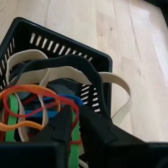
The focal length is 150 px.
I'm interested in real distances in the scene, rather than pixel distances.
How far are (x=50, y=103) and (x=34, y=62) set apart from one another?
40 mm

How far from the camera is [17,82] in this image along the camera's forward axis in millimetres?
122

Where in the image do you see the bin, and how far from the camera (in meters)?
(49, 51), 0.166 meters

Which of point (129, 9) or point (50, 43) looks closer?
point (50, 43)

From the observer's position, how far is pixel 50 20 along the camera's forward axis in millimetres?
235

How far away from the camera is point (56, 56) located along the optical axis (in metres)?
0.171

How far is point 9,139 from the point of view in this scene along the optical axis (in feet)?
0.336

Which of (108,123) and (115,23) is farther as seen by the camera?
(115,23)

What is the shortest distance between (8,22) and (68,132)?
0.634 ft

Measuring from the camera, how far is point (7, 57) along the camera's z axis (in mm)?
131

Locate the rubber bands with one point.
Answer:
[19,109]

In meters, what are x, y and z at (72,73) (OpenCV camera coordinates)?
(-0.012, -0.011, 0.154)

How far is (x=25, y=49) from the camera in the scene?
160mm

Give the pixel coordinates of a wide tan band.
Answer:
(114, 93)

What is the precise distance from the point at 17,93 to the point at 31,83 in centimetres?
1.9

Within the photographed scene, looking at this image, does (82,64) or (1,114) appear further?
(82,64)

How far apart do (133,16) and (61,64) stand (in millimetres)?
283

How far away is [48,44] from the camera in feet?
0.526

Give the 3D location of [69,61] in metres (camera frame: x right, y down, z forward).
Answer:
(-0.014, -0.021, 0.144)

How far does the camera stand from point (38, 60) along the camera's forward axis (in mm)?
133
